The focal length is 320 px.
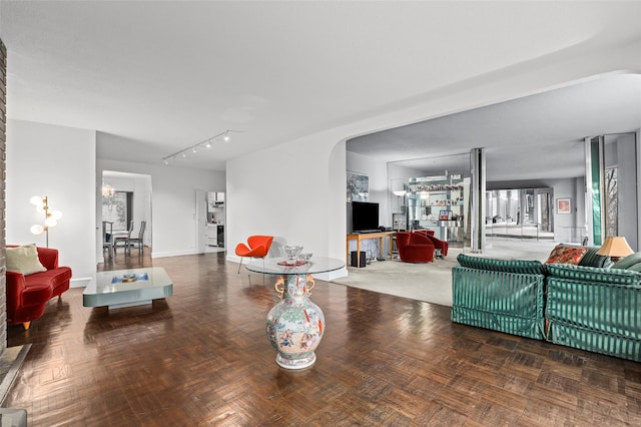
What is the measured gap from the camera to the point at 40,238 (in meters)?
5.28

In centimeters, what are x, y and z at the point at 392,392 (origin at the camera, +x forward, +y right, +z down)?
(226, 50, 125)

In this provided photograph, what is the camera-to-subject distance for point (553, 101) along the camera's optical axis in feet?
15.9

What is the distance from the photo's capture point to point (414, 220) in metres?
10.0

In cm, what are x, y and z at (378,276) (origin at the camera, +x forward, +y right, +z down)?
(642, 114, 124)

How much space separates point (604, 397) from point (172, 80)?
4773 mm

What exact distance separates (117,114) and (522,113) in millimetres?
6453

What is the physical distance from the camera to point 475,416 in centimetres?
199

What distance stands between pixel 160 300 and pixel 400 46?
14.7 ft

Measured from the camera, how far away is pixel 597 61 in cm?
311

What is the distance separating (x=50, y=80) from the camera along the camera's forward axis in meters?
3.66

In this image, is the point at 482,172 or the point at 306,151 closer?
the point at 306,151

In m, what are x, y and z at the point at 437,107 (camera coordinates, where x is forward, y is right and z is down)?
(4.35, 1.57, -1.42)

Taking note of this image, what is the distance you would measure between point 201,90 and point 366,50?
2.12 m

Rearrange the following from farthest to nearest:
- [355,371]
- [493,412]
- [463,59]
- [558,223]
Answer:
[558,223] > [463,59] > [355,371] > [493,412]

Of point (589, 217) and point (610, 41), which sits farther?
point (589, 217)

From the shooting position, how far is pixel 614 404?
2.10 metres

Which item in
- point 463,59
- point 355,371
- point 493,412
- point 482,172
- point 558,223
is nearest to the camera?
point 493,412

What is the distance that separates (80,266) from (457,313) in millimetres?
6062

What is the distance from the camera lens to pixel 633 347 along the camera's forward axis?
105 inches

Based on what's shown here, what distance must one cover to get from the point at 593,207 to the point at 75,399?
9.21 meters

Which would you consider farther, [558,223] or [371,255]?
[558,223]

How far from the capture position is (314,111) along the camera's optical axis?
4.86 m
